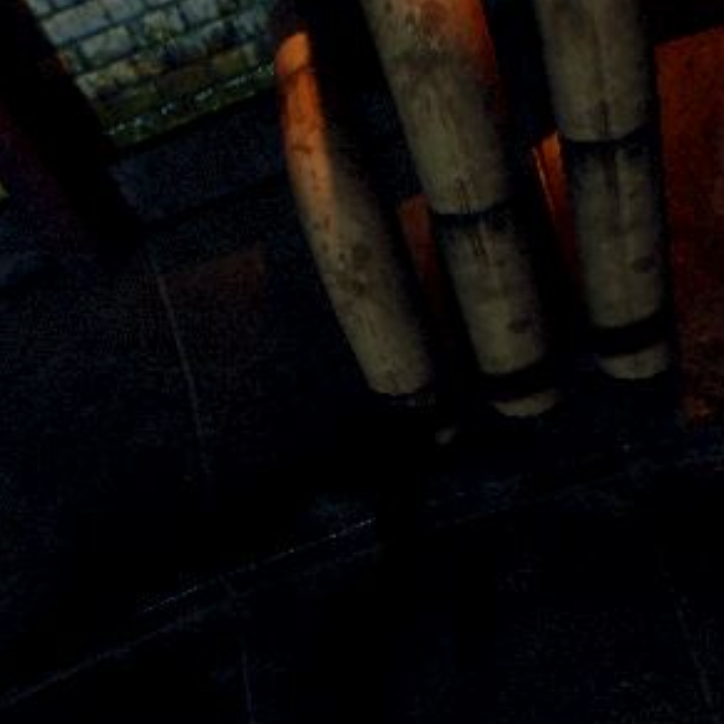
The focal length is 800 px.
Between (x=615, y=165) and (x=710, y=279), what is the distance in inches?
28.6

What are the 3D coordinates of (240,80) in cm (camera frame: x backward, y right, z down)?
(-282, -40, -93)

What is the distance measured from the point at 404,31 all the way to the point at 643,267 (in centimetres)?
78

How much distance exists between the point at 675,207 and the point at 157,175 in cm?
172

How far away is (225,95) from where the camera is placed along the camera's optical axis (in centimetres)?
284

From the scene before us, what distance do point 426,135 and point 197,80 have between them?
142 cm

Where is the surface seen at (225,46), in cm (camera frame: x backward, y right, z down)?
(-275, -43, -102)

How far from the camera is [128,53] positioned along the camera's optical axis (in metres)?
2.72

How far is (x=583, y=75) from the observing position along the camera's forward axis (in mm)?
1594

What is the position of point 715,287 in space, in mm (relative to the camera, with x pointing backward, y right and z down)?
(-2219, 1008, -203)

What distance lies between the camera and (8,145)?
8.15 feet

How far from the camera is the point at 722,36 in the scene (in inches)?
101

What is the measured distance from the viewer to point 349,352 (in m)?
2.52

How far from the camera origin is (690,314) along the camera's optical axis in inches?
86.3

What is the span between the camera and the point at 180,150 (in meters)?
2.82

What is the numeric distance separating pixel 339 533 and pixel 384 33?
1198 mm

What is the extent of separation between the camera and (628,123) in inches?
64.8
